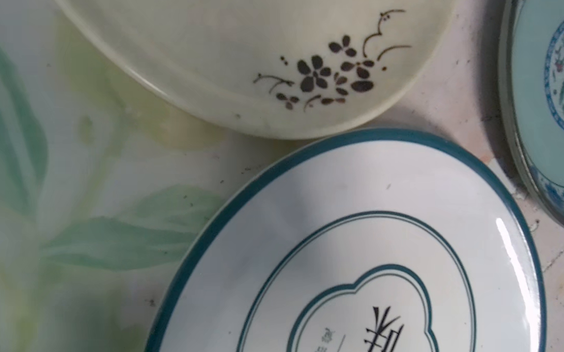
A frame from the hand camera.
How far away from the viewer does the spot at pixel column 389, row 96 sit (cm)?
Approximately 12.9 centimeters.

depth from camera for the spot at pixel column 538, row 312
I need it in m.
Roughly 0.184 meters.

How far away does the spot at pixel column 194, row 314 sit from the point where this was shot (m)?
About 0.110 meters from the camera.

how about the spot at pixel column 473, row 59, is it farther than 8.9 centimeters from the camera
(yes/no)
yes

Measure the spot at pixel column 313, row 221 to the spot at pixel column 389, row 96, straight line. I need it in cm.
Close to 5.0 centimeters.

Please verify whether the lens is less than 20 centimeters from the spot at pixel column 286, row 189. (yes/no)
yes

